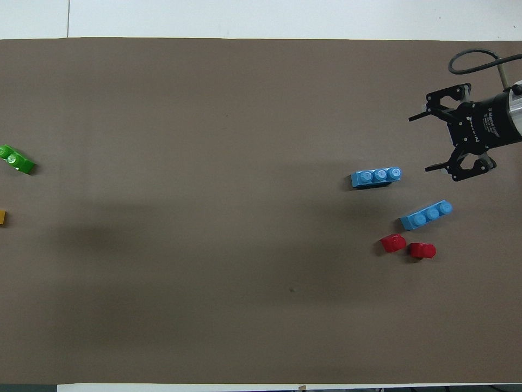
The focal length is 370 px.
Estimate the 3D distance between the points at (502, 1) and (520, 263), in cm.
63.4
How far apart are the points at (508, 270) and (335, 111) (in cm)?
53.1
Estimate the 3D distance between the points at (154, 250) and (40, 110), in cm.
42.7
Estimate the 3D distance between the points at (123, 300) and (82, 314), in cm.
9.3
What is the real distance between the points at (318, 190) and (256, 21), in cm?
43.9
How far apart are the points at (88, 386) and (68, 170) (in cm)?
48.0
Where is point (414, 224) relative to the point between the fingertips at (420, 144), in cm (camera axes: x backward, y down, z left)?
-12.8, 15.6, -5.4
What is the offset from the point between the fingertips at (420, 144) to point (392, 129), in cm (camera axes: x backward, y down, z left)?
-19.6, -6.2, -3.9
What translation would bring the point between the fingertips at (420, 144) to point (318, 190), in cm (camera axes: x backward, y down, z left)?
-17.4, 8.2, 14.1
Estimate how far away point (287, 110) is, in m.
0.882
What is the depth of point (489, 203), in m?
0.850
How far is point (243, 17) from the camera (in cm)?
91.2
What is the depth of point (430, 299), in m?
0.836
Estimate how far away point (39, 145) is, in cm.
87.5
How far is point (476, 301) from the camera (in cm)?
83.4
